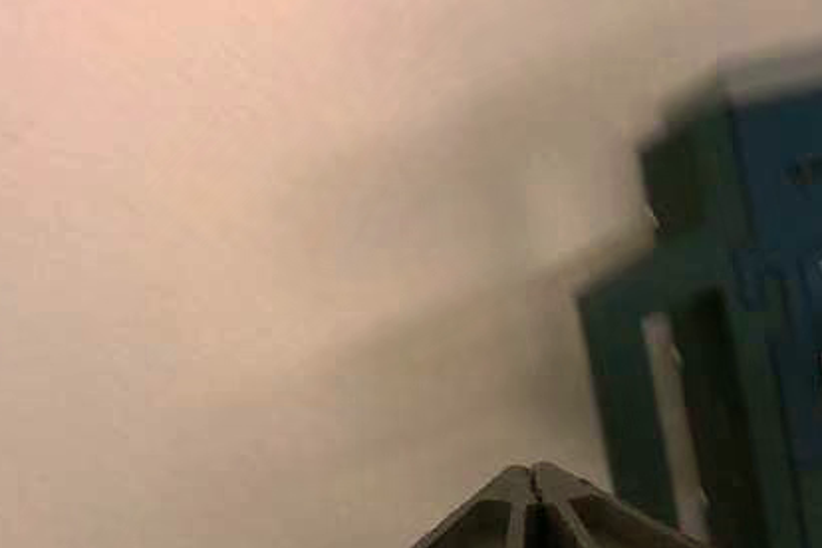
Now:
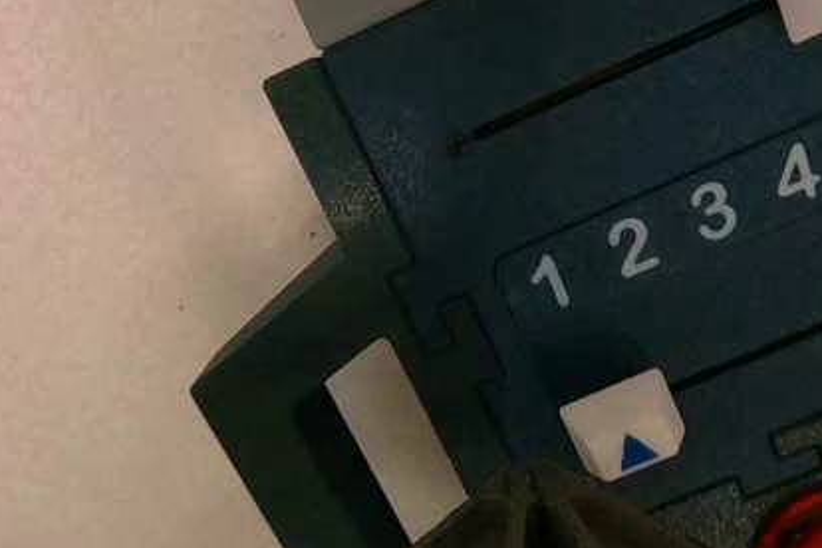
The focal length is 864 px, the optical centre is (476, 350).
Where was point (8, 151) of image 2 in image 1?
[387, 154]
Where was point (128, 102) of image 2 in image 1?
[482, 140]
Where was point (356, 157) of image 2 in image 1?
[733, 165]
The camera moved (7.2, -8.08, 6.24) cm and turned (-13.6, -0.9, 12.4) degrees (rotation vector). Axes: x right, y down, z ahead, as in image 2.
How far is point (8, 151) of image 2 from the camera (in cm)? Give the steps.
Same point in image 1: (387, 154)
Lens distortion: small
With the camera's turn undone = (387, 154) rotated by (13.6, 0.9, -12.4) degrees = (327, -51)
Parallax in x = 327 - 8 = 319 px
Pixels from centre = 327 - 476 = -149 px
Depth = (focal length × move right - pixels from centre × move ahead) / parallax = (864 × 7.2 - (-149) × 6.24) / 319 = (6220.8 - (-929.76)) / 319 = 7150.56 / 319 = 22.4 cm
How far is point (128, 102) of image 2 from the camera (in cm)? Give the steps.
Same point in image 1: (482, 140)
Lens distortion: small
With the camera's turn undone = (482, 140) rotated by (13.6, 0.9, -12.4) degrees = (424, -91)
Parallax in x = 424 - 128 = 296 px
Pixels from centre = 424 - 476 = -52 px
Depth = (focal length × move right - pixels from centre × move ahead) / parallax = (864 × 7.2 - (-52) × 6.24) / 296 = (6220.8 - (-324.48)) / 296 = 6545.28 / 296 = 22.1 cm
